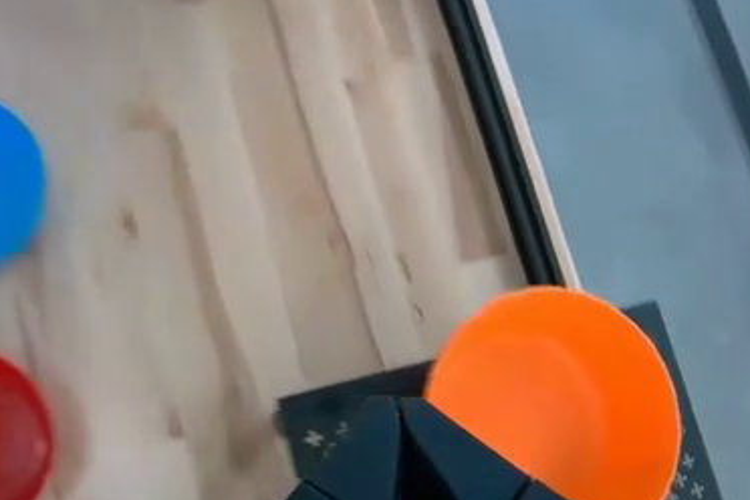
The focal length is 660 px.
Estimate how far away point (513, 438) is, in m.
0.324
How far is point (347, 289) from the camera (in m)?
0.476
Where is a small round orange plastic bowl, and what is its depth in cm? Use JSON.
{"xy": [547, 378], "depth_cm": 33.0}
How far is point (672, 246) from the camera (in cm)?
148.0
